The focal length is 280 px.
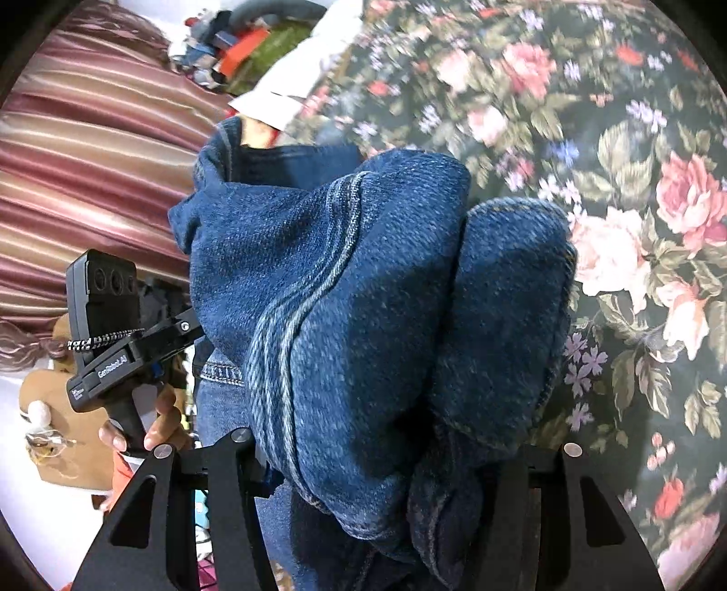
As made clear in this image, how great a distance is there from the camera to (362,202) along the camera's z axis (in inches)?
2.88

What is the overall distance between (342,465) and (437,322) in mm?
43

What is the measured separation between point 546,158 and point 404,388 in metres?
0.17

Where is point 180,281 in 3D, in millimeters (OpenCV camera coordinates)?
(-1109, -153, 1399)

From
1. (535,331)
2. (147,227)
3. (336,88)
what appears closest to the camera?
(535,331)

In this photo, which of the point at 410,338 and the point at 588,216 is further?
the point at 588,216

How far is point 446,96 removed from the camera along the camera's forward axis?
189mm

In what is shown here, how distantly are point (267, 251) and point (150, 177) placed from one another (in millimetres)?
1645

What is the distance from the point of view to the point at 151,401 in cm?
16.5

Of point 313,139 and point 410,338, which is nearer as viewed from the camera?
point 410,338

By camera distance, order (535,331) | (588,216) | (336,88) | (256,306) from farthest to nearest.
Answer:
(336,88) > (588,216) > (256,306) > (535,331)

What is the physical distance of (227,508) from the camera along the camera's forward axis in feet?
0.16

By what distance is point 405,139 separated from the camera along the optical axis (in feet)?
0.73

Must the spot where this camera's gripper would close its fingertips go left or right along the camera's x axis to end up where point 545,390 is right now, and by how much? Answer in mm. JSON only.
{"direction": "right", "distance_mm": 42}

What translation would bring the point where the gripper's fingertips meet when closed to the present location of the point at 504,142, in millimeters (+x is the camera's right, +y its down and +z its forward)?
(97, -155, 28)

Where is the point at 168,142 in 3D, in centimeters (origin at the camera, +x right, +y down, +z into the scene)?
(-113.8, -94.5, 109.5)

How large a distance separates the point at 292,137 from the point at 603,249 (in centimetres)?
32.4

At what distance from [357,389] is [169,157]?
1.73m

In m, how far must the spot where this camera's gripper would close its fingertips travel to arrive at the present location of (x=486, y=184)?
0.15

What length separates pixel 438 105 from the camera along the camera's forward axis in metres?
0.20

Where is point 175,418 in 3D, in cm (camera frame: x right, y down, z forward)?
(-16.4, 9.5, 18.4)

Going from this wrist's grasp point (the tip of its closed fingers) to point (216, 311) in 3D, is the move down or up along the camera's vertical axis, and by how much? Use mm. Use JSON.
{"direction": "up", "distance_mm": 35}

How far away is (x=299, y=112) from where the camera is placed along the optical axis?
0.928 feet

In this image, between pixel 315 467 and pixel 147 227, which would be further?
pixel 147 227

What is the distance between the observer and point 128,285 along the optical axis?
0.18 metres

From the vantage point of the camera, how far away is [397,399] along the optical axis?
0.06 m
